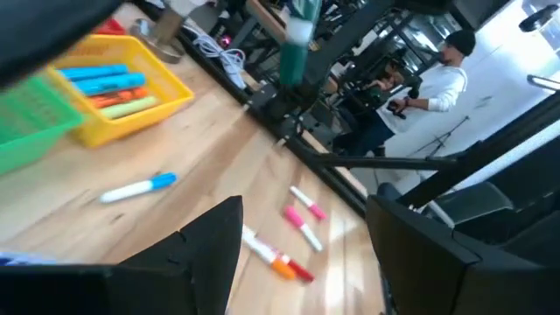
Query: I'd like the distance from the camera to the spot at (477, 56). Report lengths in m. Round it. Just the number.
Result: 3.59
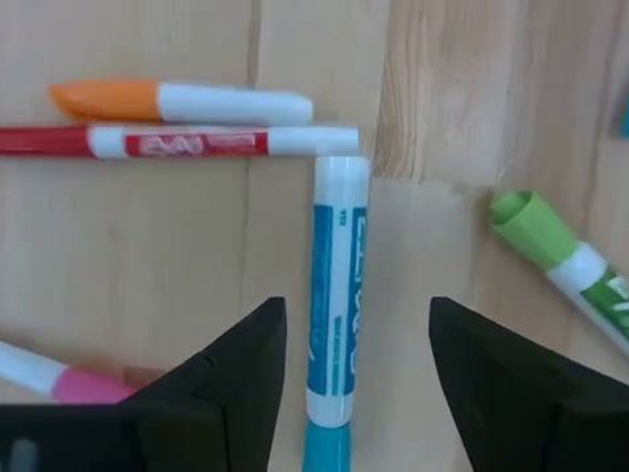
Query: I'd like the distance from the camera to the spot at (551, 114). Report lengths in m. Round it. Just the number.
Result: 0.15
